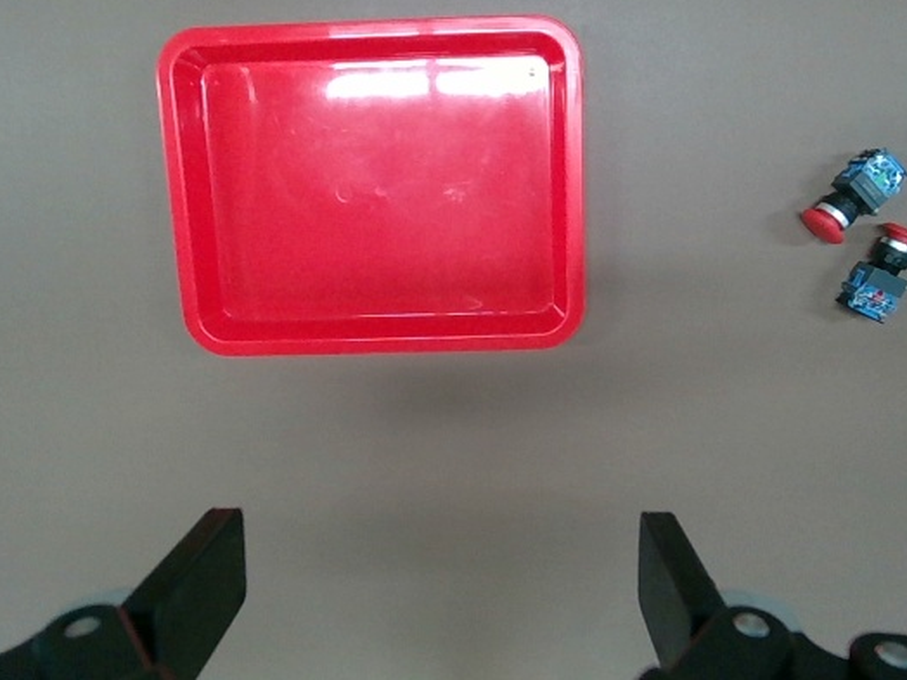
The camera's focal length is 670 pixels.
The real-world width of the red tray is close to 329 mm.
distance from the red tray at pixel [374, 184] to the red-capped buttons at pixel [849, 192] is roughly 385 mm
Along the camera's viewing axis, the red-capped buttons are 536 mm out.
